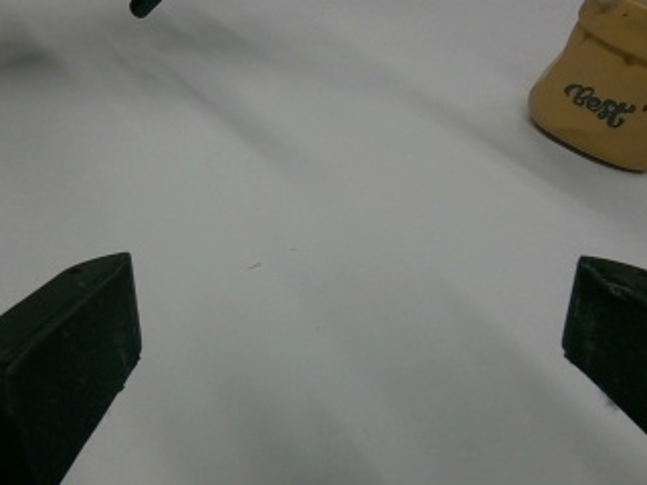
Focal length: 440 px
Estimate how far from the lens the spot at [569, 21] is.

35.1 centimetres

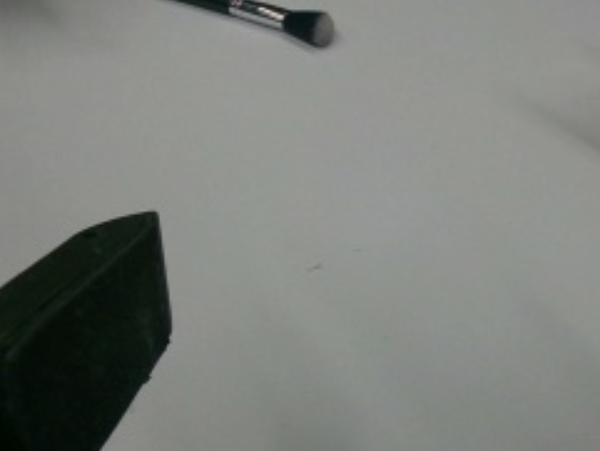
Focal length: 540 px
Estimate how far from the lens the spot at [140, 41] is.

36.5 centimetres

